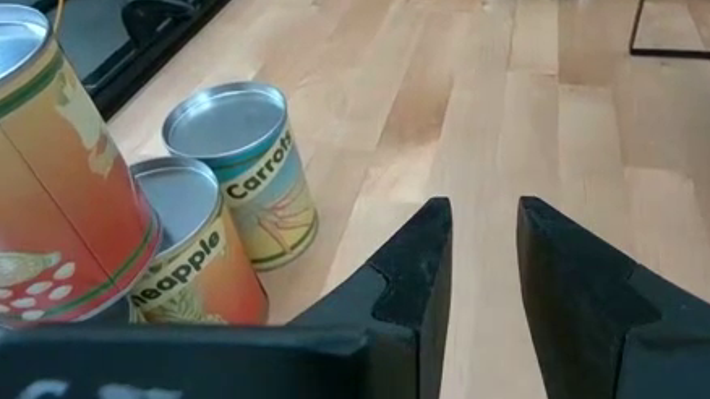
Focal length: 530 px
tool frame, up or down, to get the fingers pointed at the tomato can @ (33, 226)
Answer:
down
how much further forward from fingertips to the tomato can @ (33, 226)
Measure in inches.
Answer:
about 1.7in
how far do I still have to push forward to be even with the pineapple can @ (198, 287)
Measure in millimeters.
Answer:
about 103mm
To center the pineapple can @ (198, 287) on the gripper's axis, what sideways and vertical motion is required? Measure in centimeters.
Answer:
left: 11.8cm, then down: 9.7cm
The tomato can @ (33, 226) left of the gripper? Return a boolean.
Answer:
true
